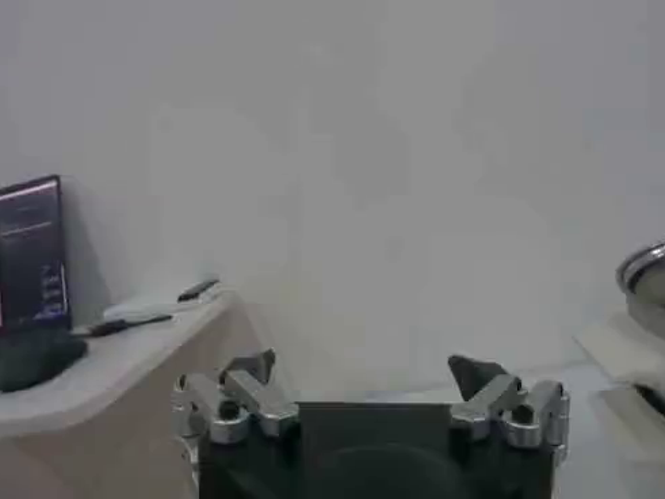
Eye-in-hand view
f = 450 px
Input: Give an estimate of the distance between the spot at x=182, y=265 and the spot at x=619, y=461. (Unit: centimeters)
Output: My estimate is 64.2 centimetres.
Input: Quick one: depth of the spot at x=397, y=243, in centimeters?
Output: Somewhere near 67.0 centimetres.
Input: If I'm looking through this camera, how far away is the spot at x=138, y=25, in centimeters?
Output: Looks like 70.3 centimetres.
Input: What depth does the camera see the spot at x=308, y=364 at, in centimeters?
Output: Somewhere near 71.8 centimetres.
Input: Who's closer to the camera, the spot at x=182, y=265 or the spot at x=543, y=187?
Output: It looks like the spot at x=543, y=187 is nearer.
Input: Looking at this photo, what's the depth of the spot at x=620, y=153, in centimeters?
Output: About 59.8 centimetres.
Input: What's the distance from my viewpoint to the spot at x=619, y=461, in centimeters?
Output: Estimated at 43.5 centimetres.
